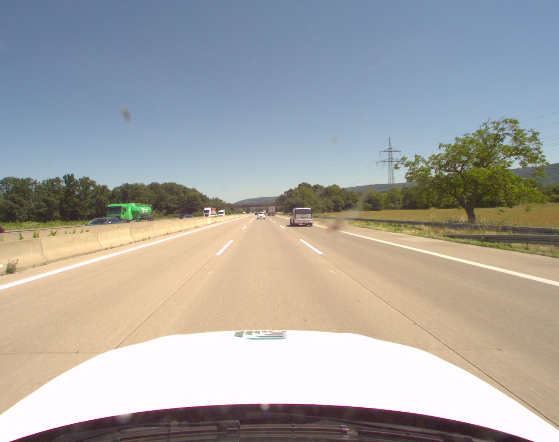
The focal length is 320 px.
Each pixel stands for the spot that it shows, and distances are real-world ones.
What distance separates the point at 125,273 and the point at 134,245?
7.70 meters

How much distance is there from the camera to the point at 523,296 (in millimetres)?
5950

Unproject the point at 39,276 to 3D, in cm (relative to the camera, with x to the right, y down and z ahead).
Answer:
(-611, 138, 778)

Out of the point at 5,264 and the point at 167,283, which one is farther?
the point at 5,264

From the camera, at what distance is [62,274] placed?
7.94 m

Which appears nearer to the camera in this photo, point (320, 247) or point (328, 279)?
point (328, 279)

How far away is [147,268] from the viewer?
8.86 metres

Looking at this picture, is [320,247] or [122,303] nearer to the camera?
[122,303]

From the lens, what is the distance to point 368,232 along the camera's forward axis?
22643 mm

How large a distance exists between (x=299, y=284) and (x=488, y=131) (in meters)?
30.0

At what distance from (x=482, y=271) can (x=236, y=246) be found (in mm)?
9131

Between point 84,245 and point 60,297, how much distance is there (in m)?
7.16

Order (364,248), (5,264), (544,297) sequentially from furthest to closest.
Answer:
(364,248), (5,264), (544,297)

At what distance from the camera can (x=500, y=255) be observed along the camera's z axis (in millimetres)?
10977

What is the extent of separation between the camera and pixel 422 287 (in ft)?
21.7

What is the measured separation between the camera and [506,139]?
27.8 metres

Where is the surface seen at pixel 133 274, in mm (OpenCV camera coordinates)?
(-3748, 1334, 7997)

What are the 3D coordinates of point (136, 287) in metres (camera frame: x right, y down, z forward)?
(-2.98, 1.36, 6.49)

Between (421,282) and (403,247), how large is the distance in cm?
673

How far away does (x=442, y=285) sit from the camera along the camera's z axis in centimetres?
675

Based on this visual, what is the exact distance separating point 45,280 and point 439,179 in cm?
3352

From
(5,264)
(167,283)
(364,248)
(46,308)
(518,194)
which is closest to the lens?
(46,308)

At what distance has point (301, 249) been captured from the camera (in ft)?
42.4
